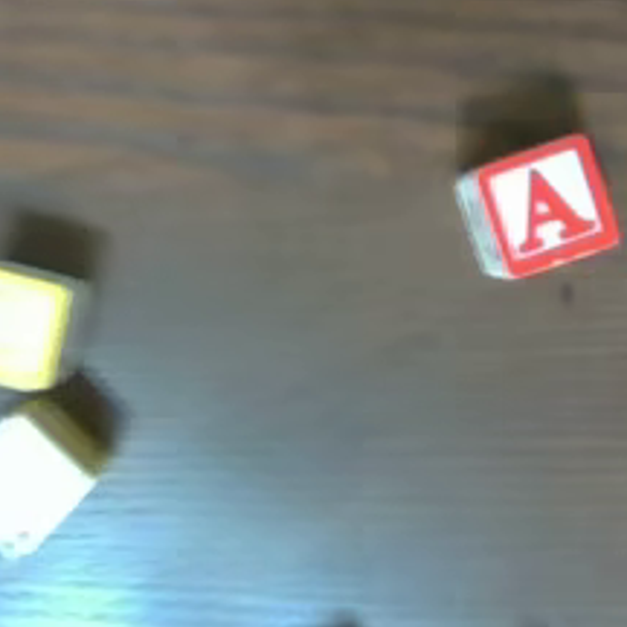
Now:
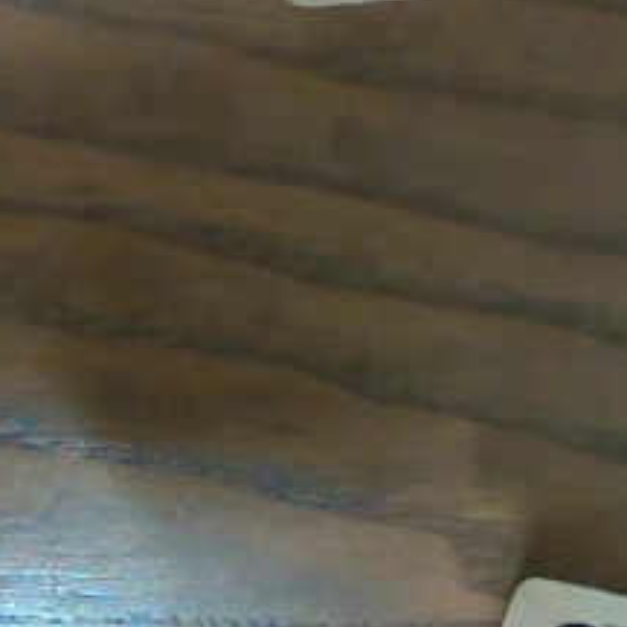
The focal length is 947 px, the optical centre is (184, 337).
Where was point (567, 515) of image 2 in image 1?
[558, 116]
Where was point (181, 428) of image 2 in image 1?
[382, 97]
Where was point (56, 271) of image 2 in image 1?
[325, 40]
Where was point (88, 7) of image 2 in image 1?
out of view
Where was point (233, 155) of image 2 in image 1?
out of view
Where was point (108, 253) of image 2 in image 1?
[345, 30]
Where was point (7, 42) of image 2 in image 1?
out of view
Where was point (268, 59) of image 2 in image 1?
out of view
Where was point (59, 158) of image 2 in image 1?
out of view
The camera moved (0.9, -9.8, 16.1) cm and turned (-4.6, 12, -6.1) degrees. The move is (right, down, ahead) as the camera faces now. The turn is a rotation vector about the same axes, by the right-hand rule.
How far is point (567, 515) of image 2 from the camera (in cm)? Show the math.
Same point in image 1: (558, 116)
Lens distortion: small
Corrected for the turn = (558, 116) rotated by (4.6, -12, 6.1) degrees = (373, 79)
Shift in y = 79 - 515 = -436 px
Pixels from centre = 79 - 337 = -258 px
Depth = (focal length · move down - pixels from centre · move ahead) / shift = (947 · (-9.8) - (-258) · 16.1) / (-436) = (-9280.6 - (-4153.8)) / (-436) = -5126.8 / (-436) = 11.8 cm
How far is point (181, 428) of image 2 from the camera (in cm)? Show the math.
Same point in image 1: (382, 97)
Lens distortion: small
Corrected for the turn = (382, 97) rotated by (4.6, -12, 6.1) degrees = (212, 33)
Shift in y = 33 - 428 = -395 px
Pixels from centre = 33 - 337 = -304 px
Depth = (focal length · move down - pixels from centre · move ahead) / shift = (947 · (-9.8) - (-304) · 16.1) / (-395) = (-9280.6 - (-4894.4)) / (-395) = -4386.2 / (-395) = 11.1 cm
